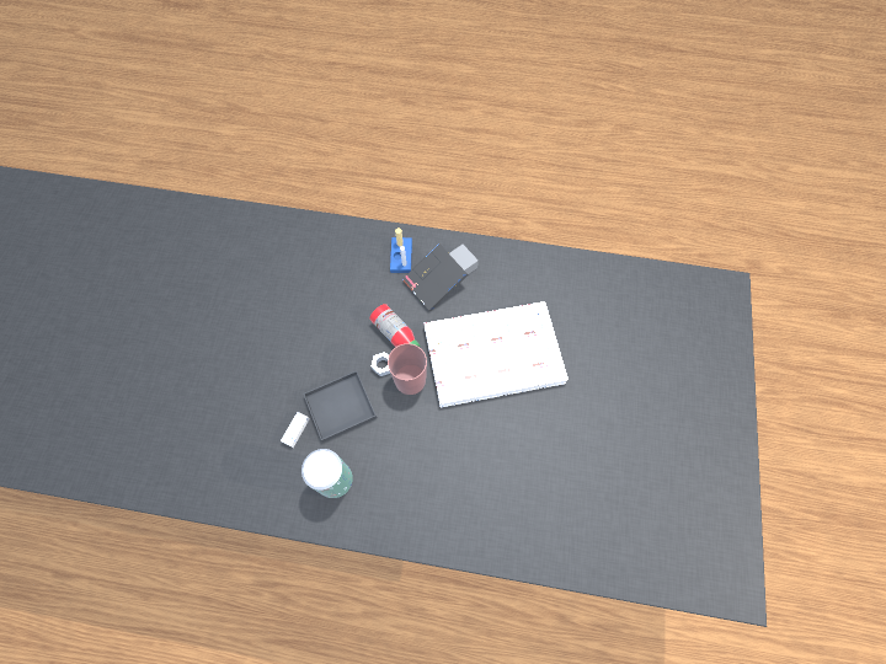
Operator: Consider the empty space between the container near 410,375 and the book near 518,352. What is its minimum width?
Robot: About 1.5cm
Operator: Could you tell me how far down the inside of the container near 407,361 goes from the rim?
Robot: About 9.8cm
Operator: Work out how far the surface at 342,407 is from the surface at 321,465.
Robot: About 17.6cm
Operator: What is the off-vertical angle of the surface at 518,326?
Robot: About 90°
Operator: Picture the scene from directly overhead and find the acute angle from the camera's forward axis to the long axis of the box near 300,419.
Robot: About 25°
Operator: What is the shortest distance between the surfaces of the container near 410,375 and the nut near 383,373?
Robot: About 0.9cm
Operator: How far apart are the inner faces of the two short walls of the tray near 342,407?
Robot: About 10.5cm
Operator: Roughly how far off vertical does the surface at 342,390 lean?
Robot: About 90°
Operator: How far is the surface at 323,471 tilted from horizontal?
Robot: About 0°
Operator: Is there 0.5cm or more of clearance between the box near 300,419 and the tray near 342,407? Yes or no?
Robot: Yes
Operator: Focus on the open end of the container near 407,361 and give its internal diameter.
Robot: About 6.6cm
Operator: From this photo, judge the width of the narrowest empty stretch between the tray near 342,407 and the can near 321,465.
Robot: About 4.0cm
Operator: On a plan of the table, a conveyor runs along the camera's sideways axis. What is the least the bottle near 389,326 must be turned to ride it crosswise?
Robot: About 42°
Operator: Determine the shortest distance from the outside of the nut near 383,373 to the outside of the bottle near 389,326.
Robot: About 2.2cm
